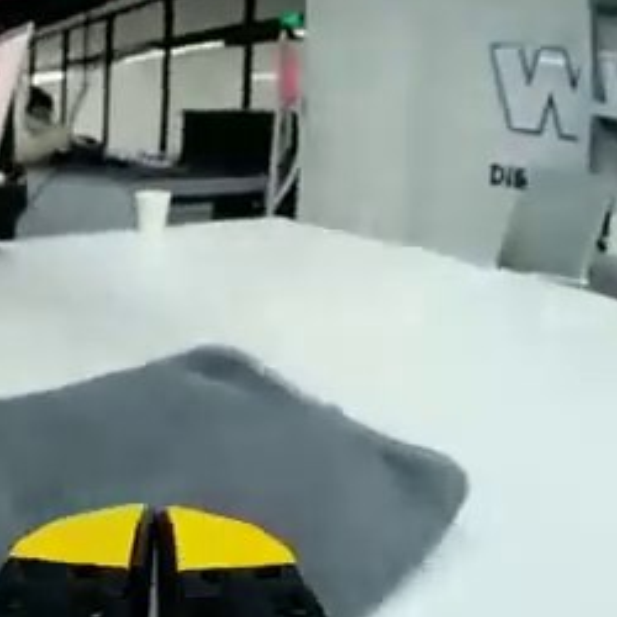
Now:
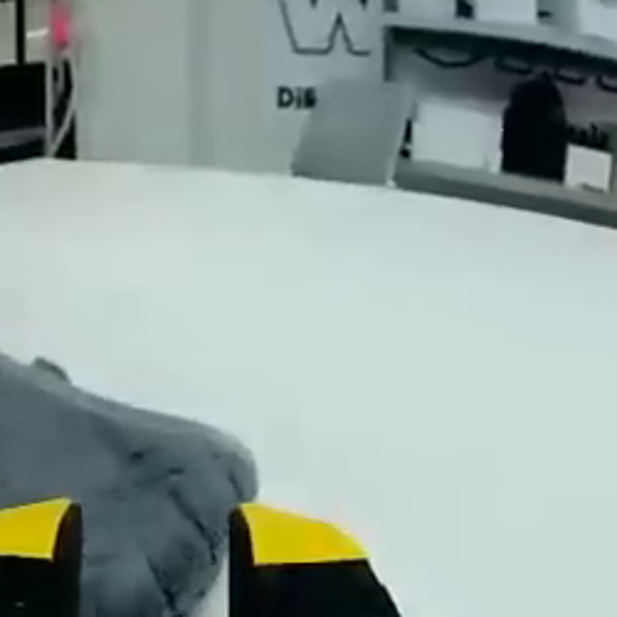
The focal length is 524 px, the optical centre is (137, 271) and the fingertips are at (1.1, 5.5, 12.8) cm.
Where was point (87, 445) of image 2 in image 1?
[369, 470]
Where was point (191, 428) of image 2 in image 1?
[449, 465]
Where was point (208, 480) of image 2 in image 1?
[445, 507]
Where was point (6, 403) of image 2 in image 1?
[316, 431]
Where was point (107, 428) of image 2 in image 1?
[390, 459]
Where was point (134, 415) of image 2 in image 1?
[411, 451]
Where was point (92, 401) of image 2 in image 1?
[381, 438]
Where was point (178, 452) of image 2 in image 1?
[435, 483]
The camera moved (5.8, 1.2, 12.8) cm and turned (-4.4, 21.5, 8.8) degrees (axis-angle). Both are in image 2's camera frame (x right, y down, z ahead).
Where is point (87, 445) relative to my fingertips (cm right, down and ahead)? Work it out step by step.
Match in image 1: (369, 470)
Lens distortion: too large to triangulate
Estimated depth ≈ 17.5 cm
Right of the camera ≈ -1.7 cm
Down from the camera ≈ 6.1 cm
From the fingertips = (right, down, depth) − fingertips = (-1.7, 6.1, 17.5) − (1.1, 5.5, 12.8) = (-2.8, 0.6, 4.7) cm
Between the fingers? no
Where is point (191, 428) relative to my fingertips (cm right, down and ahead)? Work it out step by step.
Match in image 1: (449, 465)
Lens distortion: too large to triangulate
Estimated depth ≈ 16.8 cm
Right of the camera ≈ 1.8 cm
Down from the camera ≈ 5.2 cm
From the fingertips = (right, down, depth) − fingertips = (1.8, 5.2, 16.8) − (1.1, 5.5, 12.8) = (0.7, -0.3, 4.0) cm
Between the fingers? no
